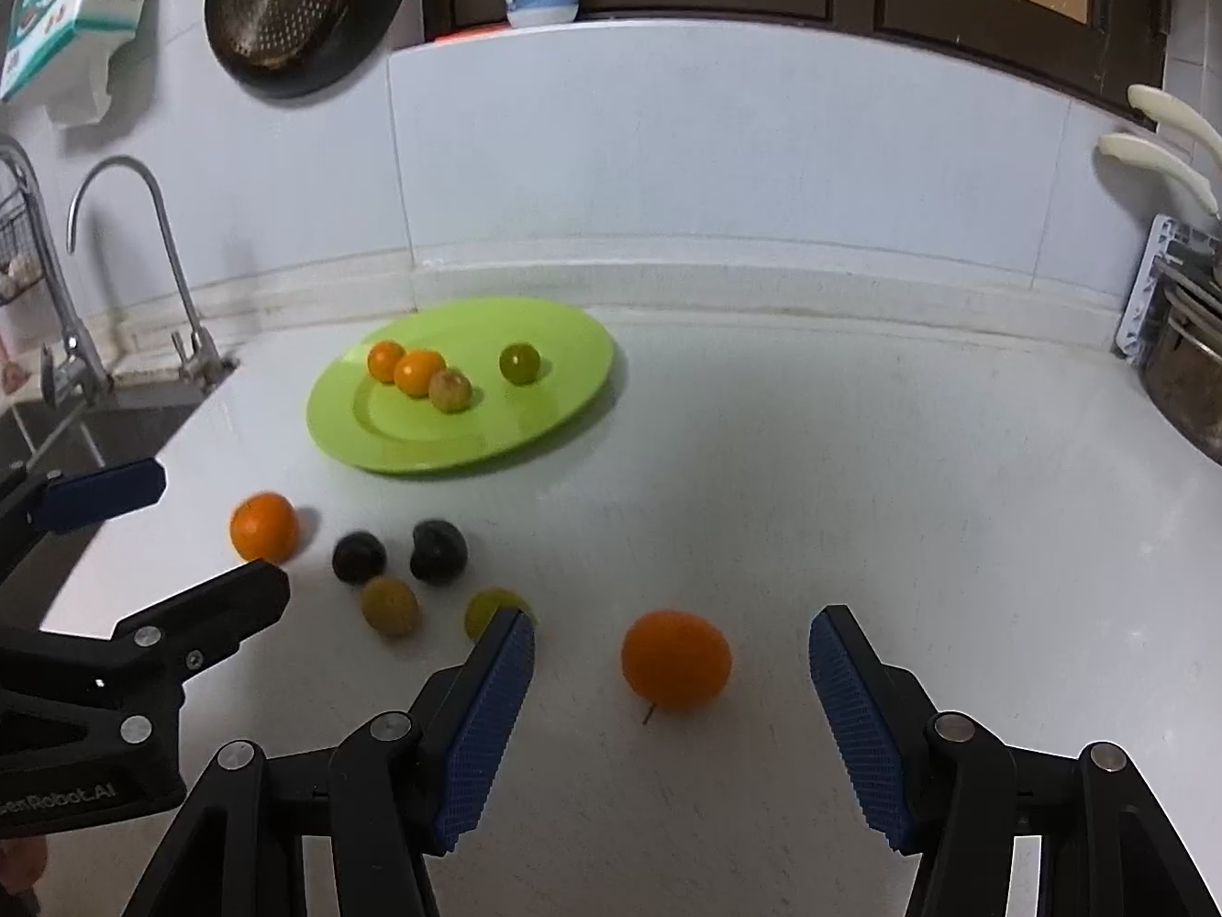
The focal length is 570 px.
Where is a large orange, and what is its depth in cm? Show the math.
Location: (675, 654)
Opposite edges: (622, 643), (728, 678)
Span in pixels = √((728 − 622)² + (678 − 643)²) = 112 px
Actual span ≈ 3.9 cm
Distance from the camera = focal length × actual span ÷ span in pixels = 570 × 3.9 ÷ 112 = 19.8 cm
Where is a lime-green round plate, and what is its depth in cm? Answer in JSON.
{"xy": [365, 422], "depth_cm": 33.1}
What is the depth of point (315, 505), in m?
0.281
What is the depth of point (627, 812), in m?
0.170
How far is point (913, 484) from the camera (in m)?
0.303
